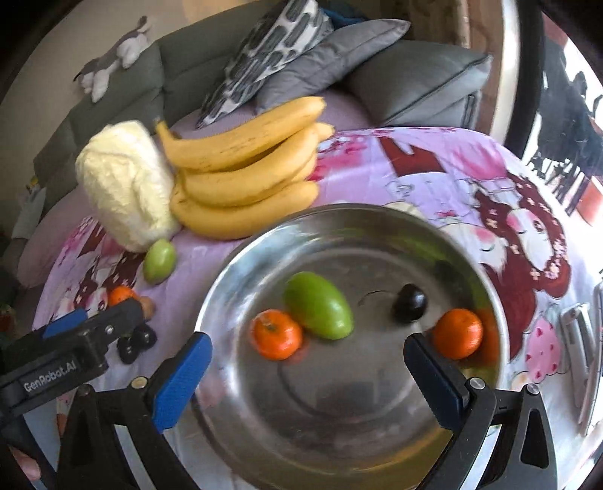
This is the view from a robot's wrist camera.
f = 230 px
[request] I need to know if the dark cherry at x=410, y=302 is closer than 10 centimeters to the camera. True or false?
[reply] false
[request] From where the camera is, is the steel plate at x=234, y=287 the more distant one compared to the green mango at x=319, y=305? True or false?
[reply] true
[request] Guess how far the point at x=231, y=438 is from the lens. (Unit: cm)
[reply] 11.9 centimeters
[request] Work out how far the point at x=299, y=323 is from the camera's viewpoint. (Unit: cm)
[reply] 16.2 centimeters
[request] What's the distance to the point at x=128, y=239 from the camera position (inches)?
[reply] 8.5 inches
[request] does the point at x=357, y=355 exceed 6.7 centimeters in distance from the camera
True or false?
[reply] true
